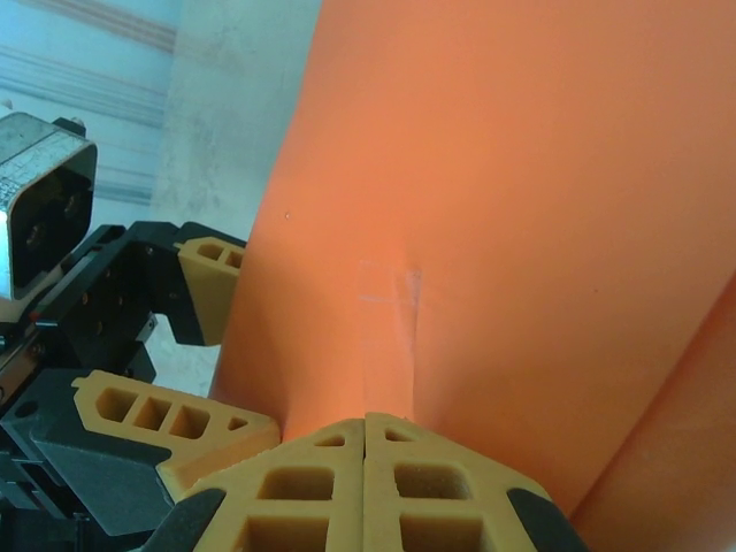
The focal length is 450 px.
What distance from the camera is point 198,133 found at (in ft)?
1.581

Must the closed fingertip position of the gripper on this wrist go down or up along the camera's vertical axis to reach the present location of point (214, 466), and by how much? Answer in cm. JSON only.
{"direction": "down", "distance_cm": 2.5}

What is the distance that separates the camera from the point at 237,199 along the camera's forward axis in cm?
37.8

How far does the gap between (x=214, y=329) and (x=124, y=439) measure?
0.296 feet

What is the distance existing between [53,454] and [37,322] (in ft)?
0.165

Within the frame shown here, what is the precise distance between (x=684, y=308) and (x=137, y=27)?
718 mm

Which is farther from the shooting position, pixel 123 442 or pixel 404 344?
pixel 123 442

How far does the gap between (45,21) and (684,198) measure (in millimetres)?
714

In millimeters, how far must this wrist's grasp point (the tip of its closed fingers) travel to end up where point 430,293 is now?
33

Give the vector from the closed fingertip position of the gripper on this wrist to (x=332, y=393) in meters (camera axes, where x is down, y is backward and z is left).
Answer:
(0.001, -0.037, 0.010)

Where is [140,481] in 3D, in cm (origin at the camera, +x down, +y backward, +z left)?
(6.1, -13.1, 6.6)

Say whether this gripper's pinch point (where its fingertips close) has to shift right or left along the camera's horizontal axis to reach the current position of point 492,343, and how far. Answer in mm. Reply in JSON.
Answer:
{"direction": "right", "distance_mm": 23}

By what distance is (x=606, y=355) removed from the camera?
6.8 centimetres

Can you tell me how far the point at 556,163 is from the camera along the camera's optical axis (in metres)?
0.076

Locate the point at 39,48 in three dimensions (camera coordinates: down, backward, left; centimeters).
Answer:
(-27.5, -55.2, 40.0)

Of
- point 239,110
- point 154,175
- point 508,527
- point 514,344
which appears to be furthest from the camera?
point 154,175

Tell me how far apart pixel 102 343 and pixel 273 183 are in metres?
0.095

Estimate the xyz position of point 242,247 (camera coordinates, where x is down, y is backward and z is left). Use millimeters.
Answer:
(-12, -212, 58)

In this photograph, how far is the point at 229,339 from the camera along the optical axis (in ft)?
0.608

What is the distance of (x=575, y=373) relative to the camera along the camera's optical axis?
0.072 m

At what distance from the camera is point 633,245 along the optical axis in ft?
0.216

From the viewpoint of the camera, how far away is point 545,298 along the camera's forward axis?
3.00 inches

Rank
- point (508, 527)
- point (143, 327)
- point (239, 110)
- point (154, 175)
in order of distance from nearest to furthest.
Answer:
point (508, 527) < point (143, 327) < point (239, 110) < point (154, 175)

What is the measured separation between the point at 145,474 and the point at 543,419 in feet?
0.368

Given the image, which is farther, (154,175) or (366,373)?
(154,175)

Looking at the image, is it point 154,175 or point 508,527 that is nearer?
point 508,527

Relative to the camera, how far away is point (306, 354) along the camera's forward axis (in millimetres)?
142
